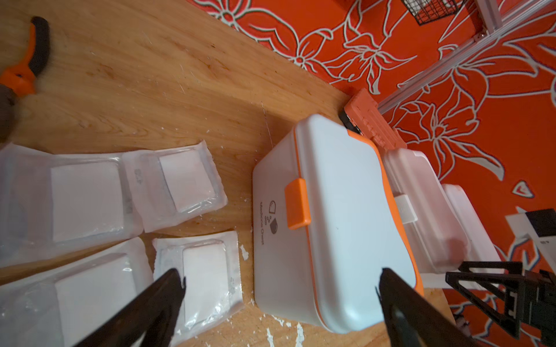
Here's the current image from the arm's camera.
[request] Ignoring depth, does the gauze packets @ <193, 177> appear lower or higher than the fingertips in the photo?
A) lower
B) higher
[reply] B) higher
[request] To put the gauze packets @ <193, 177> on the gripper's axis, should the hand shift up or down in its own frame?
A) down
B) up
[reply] A) down
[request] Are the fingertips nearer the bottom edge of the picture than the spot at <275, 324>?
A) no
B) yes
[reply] A) no
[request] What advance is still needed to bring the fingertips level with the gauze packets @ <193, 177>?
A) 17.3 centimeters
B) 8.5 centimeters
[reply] A) 17.3 centimeters
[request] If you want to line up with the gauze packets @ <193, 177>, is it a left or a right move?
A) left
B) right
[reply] A) left
